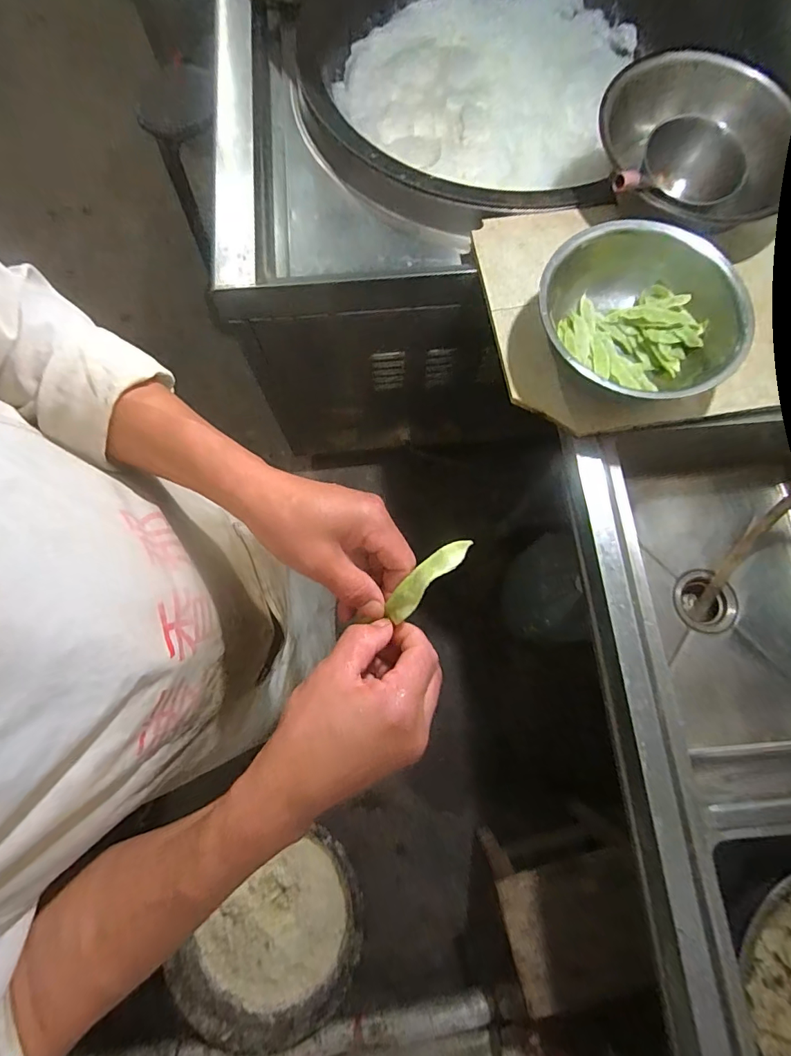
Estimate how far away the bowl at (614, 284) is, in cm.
66.5
